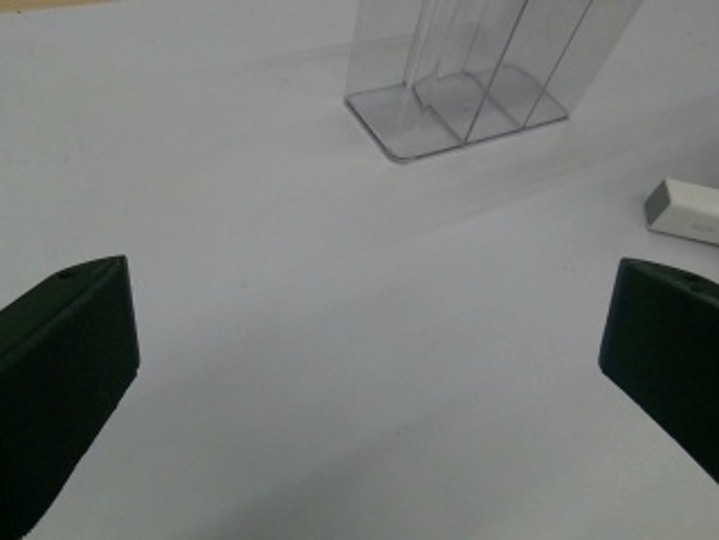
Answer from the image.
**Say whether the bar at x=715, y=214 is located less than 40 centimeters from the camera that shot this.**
yes

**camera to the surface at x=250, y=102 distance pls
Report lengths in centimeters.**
25.7 centimeters

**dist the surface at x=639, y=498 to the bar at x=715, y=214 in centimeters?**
14.3 centimeters

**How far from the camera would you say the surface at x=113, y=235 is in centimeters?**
19.3 centimeters

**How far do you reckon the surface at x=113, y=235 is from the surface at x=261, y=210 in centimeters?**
6.1 centimeters

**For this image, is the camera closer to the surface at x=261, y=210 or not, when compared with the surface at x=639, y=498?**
no

